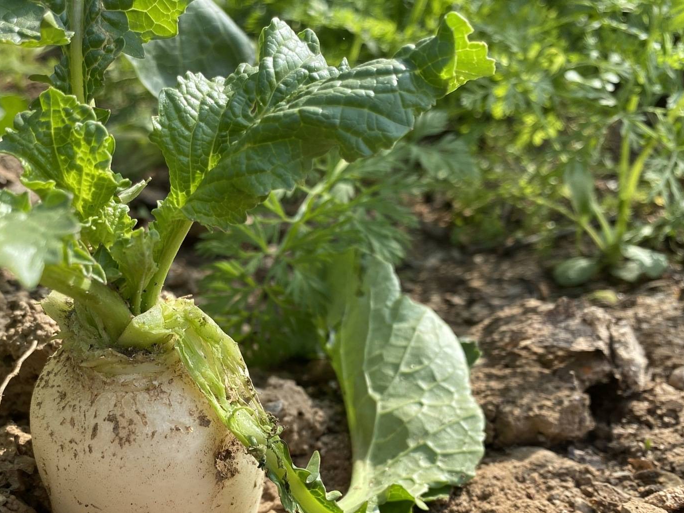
The z-distance from the camera to the spot at pixel (101, 18) is 42.1cm.
The Euclidean distance from the white radish @ (138, 476) to the green stalk @ (165, 259) measures 7.3cm.
For the green stalk @ (165, 259) versus the large broad leaf @ (377, 397), closer to the camera is the green stalk.
